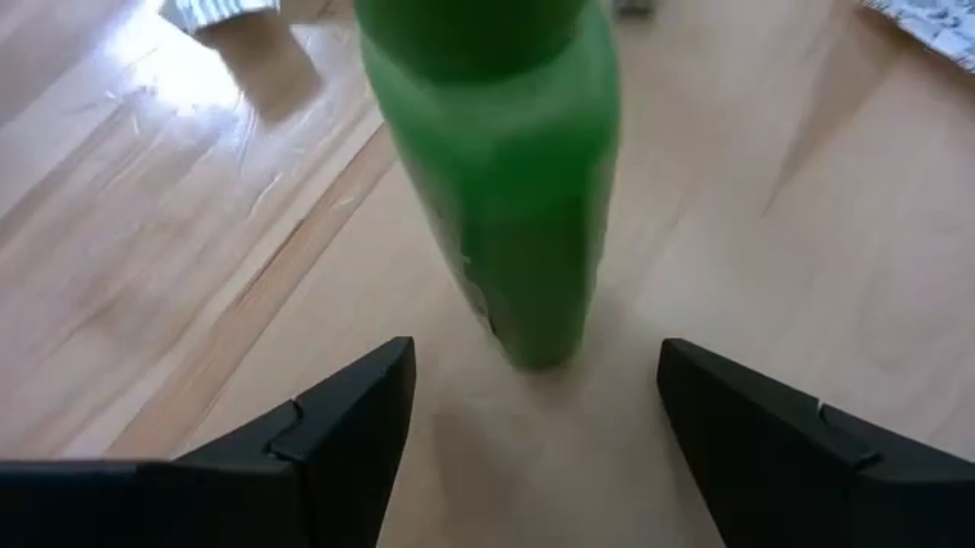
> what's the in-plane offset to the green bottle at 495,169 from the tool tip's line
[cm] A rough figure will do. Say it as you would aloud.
left: one centimetre and up: five centimetres
